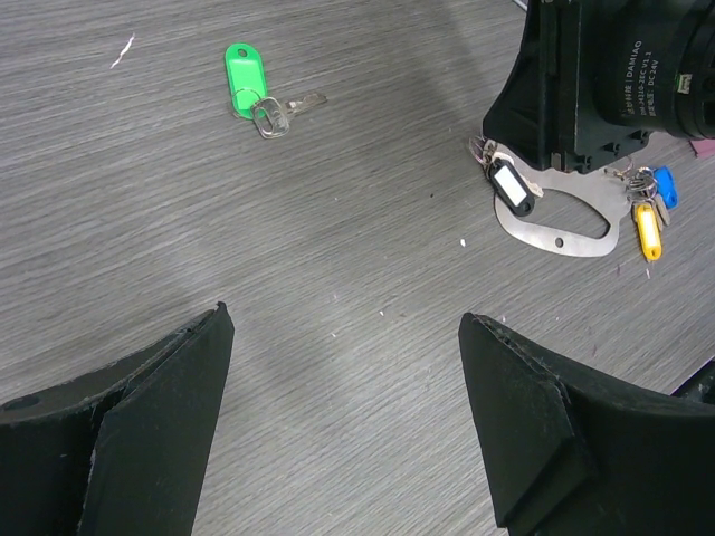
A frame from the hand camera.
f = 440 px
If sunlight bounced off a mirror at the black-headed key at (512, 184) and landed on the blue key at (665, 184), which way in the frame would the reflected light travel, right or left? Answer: right
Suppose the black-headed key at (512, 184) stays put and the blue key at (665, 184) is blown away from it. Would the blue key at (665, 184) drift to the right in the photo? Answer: yes
